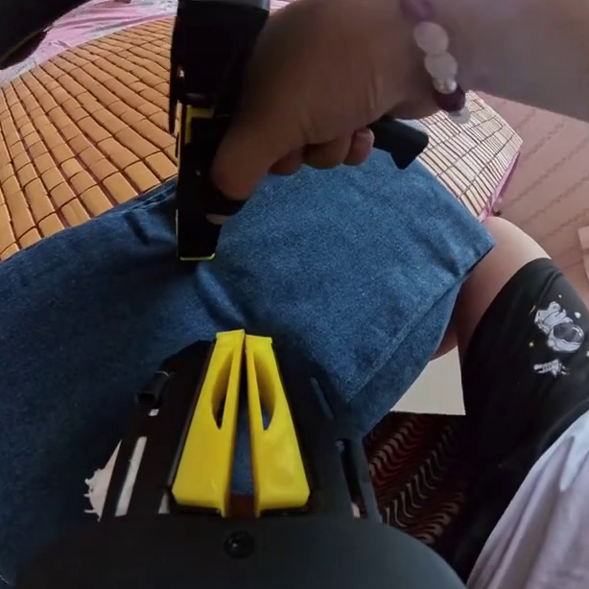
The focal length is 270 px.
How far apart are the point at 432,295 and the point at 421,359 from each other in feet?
0.182

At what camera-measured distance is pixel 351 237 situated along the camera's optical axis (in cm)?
22.8

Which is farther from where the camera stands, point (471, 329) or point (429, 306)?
point (471, 329)

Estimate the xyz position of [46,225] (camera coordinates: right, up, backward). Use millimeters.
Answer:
(-225, 74, -179)

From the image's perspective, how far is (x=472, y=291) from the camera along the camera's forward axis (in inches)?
13.46

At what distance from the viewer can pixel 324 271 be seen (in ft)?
0.669

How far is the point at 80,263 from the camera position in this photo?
0.149 m

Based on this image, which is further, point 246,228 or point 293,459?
point 246,228

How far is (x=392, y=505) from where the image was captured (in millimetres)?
241

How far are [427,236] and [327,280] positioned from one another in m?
0.127

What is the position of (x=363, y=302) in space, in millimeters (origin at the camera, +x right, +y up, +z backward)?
(51, -5, -199)

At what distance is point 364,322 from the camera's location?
0.627 feet

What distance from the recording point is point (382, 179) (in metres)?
0.275

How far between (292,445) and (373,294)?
15.5 centimetres

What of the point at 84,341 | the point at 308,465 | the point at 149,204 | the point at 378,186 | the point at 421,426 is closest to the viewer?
the point at 308,465

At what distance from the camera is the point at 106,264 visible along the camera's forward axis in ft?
0.509

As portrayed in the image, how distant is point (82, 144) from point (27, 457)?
0.330 m

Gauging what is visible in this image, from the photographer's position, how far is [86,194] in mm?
203

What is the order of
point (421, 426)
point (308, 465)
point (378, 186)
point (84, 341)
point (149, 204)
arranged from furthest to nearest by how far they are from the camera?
point (421, 426) → point (378, 186) → point (149, 204) → point (84, 341) → point (308, 465)

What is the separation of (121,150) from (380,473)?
1.655 feet

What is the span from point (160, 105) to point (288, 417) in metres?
0.395

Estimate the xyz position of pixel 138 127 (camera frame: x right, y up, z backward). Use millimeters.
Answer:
(-176, 210, -258)

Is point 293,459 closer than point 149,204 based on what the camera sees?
Yes
